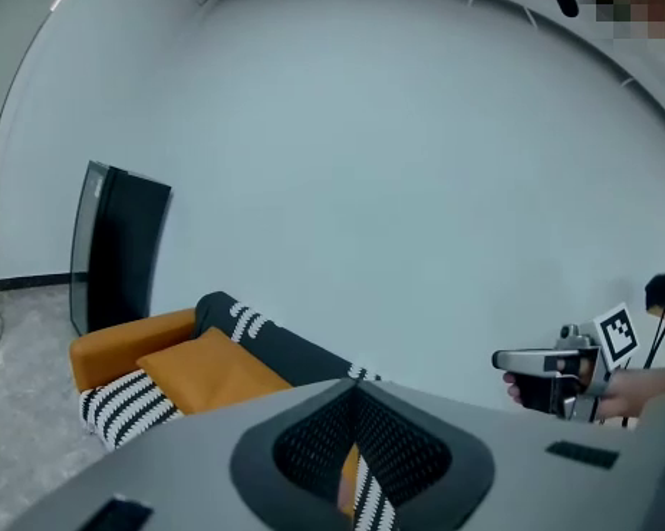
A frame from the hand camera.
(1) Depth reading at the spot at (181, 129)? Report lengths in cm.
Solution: approximately 106.8 cm
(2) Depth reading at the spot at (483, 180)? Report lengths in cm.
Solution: approximately 71.6 cm
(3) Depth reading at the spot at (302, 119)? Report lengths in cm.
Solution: approximately 89.7 cm
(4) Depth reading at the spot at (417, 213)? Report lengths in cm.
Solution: approximately 78.3 cm
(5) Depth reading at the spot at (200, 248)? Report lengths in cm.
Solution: approximately 102.4 cm
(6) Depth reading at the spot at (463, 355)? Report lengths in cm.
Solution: approximately 73.1 cm
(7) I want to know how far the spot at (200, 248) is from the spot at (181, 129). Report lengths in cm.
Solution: approximately 76.2 cm
